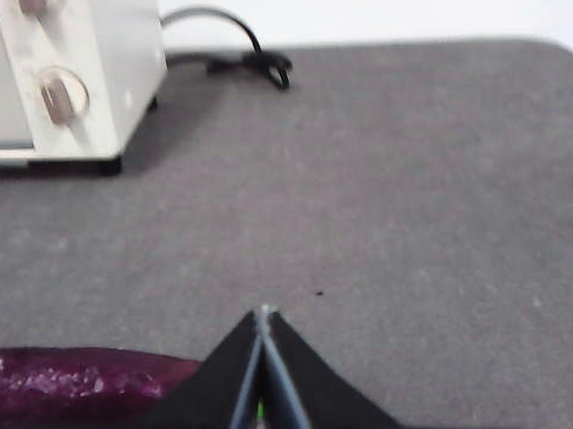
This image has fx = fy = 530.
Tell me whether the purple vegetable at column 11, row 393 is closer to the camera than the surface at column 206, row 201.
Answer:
yes
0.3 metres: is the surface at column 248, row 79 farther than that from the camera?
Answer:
yes
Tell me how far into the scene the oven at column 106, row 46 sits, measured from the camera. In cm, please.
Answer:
38.5
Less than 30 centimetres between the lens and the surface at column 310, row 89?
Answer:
no
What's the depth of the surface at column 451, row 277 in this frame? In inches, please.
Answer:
13.1
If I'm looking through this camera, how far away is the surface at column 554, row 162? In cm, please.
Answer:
45.5
